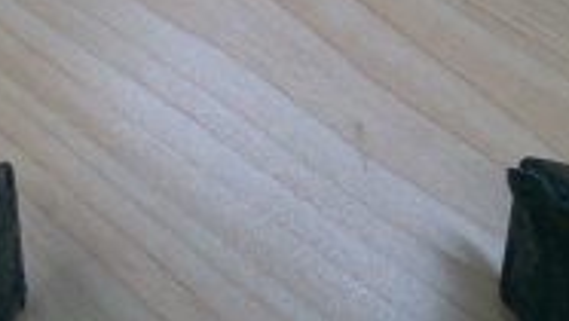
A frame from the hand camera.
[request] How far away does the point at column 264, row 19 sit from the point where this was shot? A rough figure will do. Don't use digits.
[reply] Thirteen centimetres.
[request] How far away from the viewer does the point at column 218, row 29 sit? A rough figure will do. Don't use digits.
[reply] Thirteen centimetres.
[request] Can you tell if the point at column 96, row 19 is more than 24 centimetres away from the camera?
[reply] Nope.
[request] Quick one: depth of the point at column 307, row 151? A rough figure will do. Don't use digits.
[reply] Twelve centimetres.
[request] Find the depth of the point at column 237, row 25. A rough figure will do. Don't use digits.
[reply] Thirteen centimetres.
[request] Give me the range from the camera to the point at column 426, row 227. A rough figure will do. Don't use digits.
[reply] Twelve centimetres.
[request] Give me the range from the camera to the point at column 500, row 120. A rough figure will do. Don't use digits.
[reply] Thirteen centimetres.
